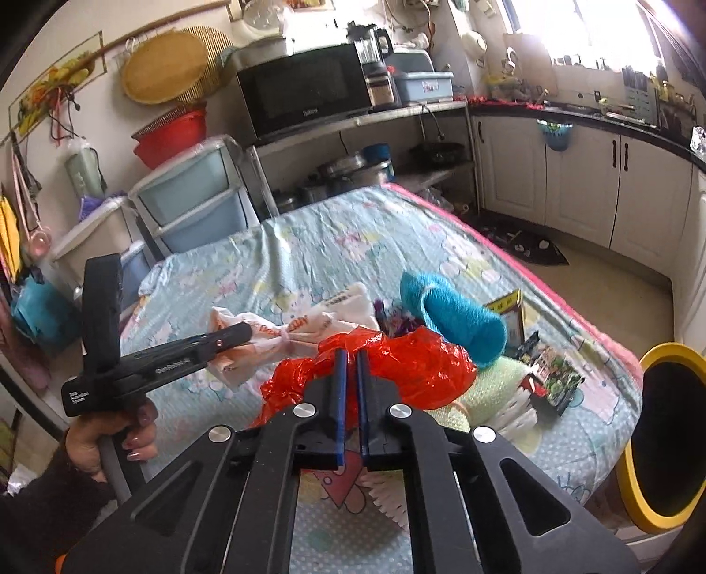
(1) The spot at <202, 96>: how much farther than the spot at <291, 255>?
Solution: 9.9 inches
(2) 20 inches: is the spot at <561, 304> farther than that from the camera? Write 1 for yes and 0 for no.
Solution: 0
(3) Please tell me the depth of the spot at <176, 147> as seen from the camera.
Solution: 24.7 inches
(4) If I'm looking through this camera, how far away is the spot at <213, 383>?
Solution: 12.0 inches
